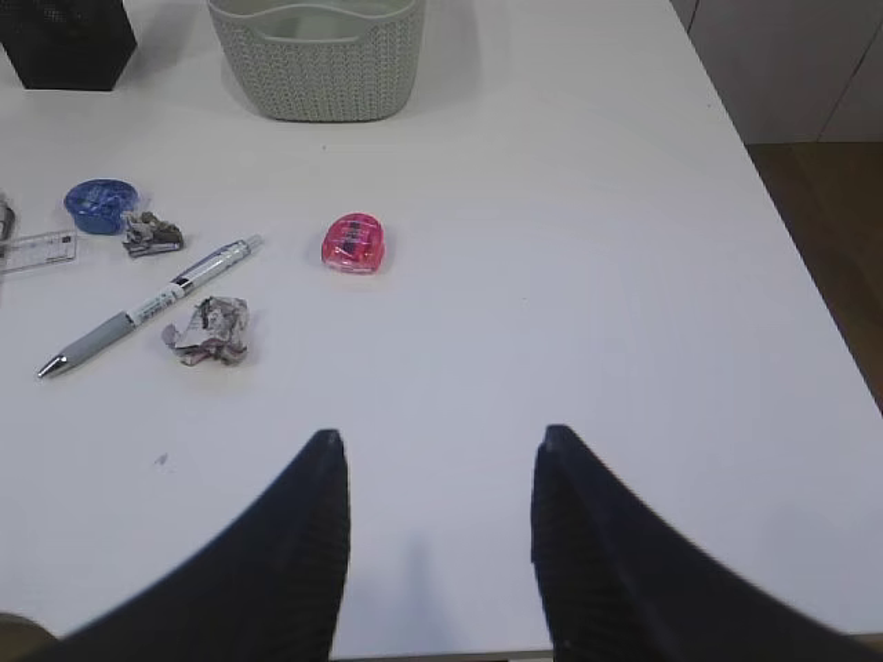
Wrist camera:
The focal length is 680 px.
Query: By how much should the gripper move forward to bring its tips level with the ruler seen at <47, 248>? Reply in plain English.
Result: Roughly 12.3 in.
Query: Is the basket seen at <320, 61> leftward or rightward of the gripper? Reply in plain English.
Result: Left!
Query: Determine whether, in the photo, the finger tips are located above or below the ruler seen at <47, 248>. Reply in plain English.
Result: The finger tips appear below the ruler seen at <47, 248> in the photo.
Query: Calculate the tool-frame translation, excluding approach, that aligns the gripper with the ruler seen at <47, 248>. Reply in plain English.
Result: Shift 9.4 in left and 2.8 in down.
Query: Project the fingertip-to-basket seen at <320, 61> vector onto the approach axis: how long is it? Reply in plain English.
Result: Roughly 15.9 in.
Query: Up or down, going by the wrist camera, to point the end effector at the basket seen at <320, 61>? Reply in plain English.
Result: Should be up.
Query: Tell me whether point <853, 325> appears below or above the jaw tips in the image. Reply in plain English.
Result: Point <853, 325> appears above the jaw tips in the image.
